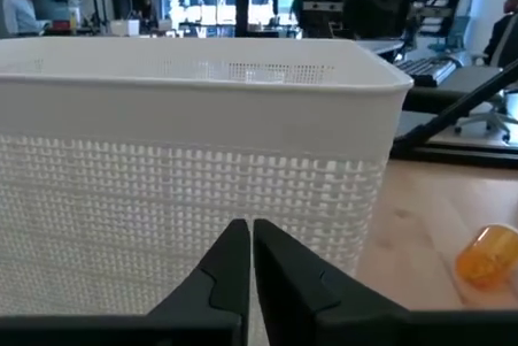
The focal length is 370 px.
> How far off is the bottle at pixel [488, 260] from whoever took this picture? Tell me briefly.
Depth: 36.3 centimeters.
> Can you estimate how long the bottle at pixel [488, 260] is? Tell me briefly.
7.2 centimeters.
